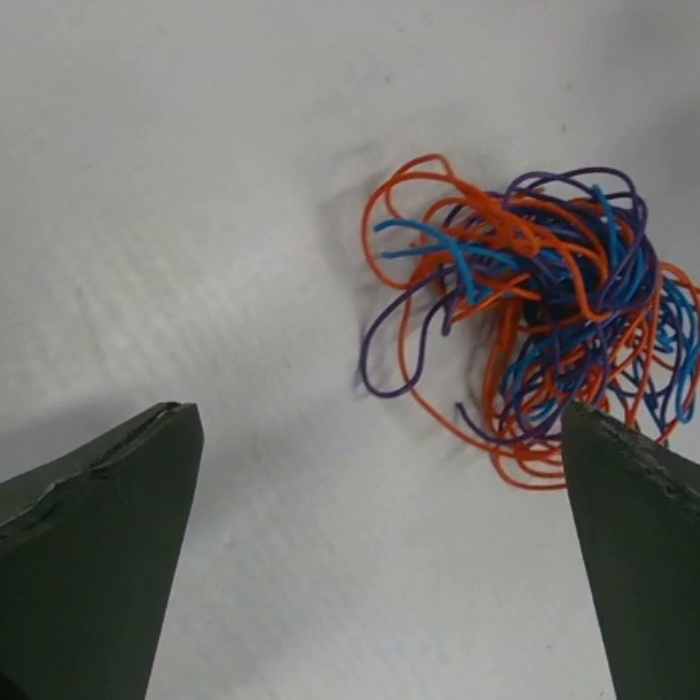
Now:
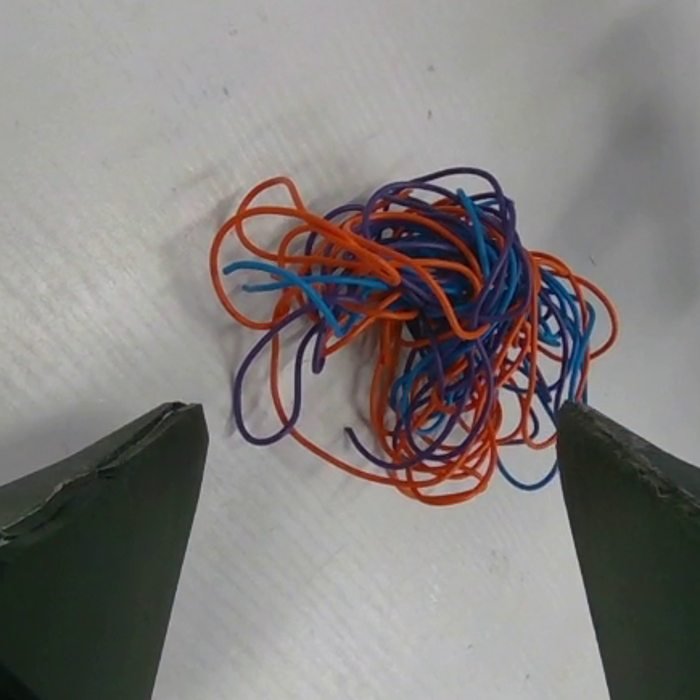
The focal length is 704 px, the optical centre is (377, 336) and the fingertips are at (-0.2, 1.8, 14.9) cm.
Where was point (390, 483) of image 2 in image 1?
[493, 462]
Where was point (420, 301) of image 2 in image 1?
[547, 284]
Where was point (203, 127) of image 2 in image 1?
[365, 108]
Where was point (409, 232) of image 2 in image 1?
[544, 219]
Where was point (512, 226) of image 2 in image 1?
[642, 226]
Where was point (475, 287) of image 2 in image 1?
[602, 275]
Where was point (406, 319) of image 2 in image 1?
[530, 301]
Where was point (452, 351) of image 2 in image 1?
[570, 338]
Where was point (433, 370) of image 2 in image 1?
[549, 356]
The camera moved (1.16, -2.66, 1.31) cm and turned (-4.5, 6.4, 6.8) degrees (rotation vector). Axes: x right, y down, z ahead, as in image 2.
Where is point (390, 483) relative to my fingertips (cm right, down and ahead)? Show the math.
Same point in image 1: (493, 462)
Lens distortion: small
Without the rotation = (493, 462) rotated by (4.5, -6.4, -6.8) degrees = (423, 395)
Parallax in y = 395 - 483 = -88 px
Pixels from centre = 395 - 336 = 59 px
Depth = (focal length * move down - pixels from centre * move ahead) / parallax = (704 * (-2.66) - 59 * 1.31) / (-88) = (-1872.64 - 77.29) / (-88) = -1949.93 / (-88) = 22.2 cm
Right of the camera = (x - centre x) * depth / focal length = (390 - 377) * 22.2 / 704 = 0.4 cm
Down from the camera = (y - centre y) * depth / focal length = (483 - 336) * 22.2 / 704 = 4.6 cm
From the fingertips = (right, down, depth) - fingertips = (0.4, 4.6, 22.2) - (-0.2, 1.8, 14.9) = (0.6, 2.8, 7.3) cm
Would closing now pinch that exact spot? no
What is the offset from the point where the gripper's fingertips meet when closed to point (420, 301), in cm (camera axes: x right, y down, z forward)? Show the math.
Same point in image 1: (547, 284)
Lens distortion: small
Without the rotation = (547, 284) rotated by (4.5, -6.4, -6.8) degrees = (457, 215)
Parallax in y = 215 - 301 = -86 px
Pixels from centre = 215 - 336 = -121 px
Depth = (focal length * move down - pixels from centre * move ahead) / parallax = (704 * (-2.66) - (-121) * 1.31) / (-86) = (-1872.64 - (-158.51)) / (-86) = -1714.13 / (-86) = 19.9 cm
Right of the camera = (x - centre x) * depth / focal length = (420 - 377) * 19.9 / 704 = 1.2 cm
Down from the camera = (y - centre y) * depth / focal length = (301 - 336) * 19.9 / 704 = -1.0 cm
From the fingertips = (right, down, depth) - fingertips = (1.2, -1.0, 19.9) - (-0.2, 1.8, 14.9) = (1.4, -2.8, 5.0) cm
Would closing now pinch that exact spot? no
